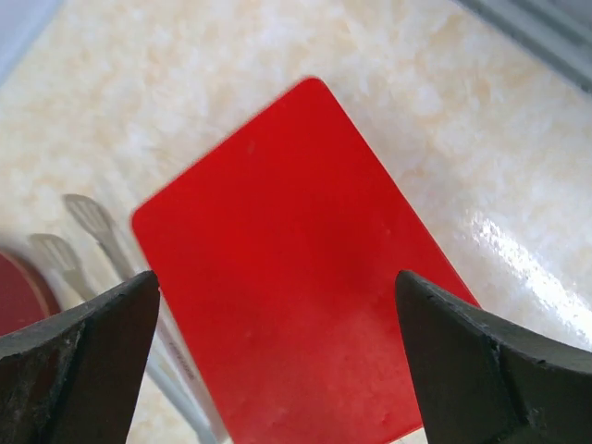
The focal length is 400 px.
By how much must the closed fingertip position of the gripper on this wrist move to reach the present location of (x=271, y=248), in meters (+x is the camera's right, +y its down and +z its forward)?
(-0.011, -0.002, 0.144)

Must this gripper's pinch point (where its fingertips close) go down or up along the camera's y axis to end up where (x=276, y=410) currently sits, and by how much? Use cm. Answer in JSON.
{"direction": "down", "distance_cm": 11.1}

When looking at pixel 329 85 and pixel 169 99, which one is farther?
pixel 169 99

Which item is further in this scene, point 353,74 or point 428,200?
point 353,74

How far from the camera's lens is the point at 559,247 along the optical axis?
0.296 m

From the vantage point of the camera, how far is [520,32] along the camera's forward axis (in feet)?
1.054

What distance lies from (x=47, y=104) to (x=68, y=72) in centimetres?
4.7

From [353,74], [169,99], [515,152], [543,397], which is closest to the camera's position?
[543,397]

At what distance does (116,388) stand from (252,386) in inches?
7.66

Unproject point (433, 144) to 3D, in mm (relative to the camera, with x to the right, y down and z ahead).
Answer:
(113, -64, 331)

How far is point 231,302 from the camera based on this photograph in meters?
0.298

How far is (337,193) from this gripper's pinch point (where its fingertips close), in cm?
14.5

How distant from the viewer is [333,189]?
0.931 ft

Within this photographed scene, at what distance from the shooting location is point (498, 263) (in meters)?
0.307

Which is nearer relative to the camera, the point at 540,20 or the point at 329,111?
the point at 329,111

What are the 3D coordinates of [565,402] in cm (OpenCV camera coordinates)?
(4.1, 2.7, 6.0)

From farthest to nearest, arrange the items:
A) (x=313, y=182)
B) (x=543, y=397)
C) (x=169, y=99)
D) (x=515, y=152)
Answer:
(x=169, y=99) → (x=515, y=152) → (x=313, y=182) → (x=543, y=397)

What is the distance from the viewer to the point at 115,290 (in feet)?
0.385

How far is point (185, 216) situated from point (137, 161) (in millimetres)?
148

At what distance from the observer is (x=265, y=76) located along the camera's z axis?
1.267ft

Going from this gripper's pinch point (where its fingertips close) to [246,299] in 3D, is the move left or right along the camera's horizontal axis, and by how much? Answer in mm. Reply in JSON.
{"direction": "left", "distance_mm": 30}

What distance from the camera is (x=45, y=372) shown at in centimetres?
7.6

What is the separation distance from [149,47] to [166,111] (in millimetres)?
81

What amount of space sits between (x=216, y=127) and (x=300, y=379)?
0.251m

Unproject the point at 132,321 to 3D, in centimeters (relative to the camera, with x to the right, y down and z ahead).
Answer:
(-4.9, 3.0, 11.9)

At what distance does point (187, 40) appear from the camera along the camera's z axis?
41.9cm

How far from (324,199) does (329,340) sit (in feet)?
0.321
